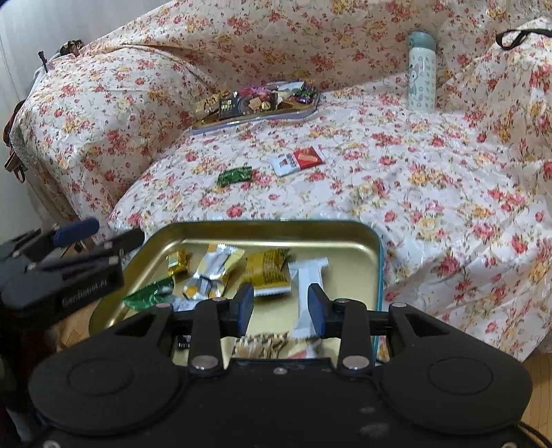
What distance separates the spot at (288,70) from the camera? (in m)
0.596 m
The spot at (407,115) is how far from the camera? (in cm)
45.3 cm
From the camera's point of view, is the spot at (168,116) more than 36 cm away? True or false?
True
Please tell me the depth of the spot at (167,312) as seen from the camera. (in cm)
8.1 cm
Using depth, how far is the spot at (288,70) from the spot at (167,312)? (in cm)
68.2 cm
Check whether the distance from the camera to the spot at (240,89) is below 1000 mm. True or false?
True
